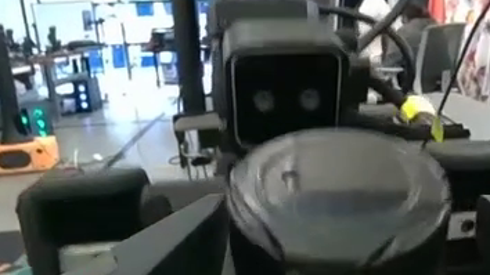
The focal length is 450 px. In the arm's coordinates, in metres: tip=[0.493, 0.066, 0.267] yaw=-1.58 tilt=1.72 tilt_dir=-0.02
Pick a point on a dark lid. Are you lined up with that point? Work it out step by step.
Dark lid: pixel (335, 212)
Going straight down, the gripper lands at: (352, 222)
Offset right in the picture ~ -0.005 m
Offset up in the picture ~ -0.020 m (as if seen from straight overhead; perspective puts the point's pixel above the landing spot)
Picture right, in the arm's axes = (cos(yaw), sin(yaw)) = (cos(-1.58), sin(-1.58)) = (-0.009, -1.000)
Picture up, in the arm's axes = (-sin(yaw), cos(yaw)) = (1.000, -0.009)
Move = offset right * picture right + offset up * picture up = -0.005 * (-0.009, -1.000) + (-0.020) * (1.000, -0.009) = (-0.020, 0.005) m
New position = tip + move = (0.493, 0.066) + (-0.020, 0.005) = (0.473, 0.071) m
Distance to move = sqrt((-0.020)**2 + 0.005**2) = 0.021 m
Lined up (within 0.02 m)? 0.021 >= 0.02, so no
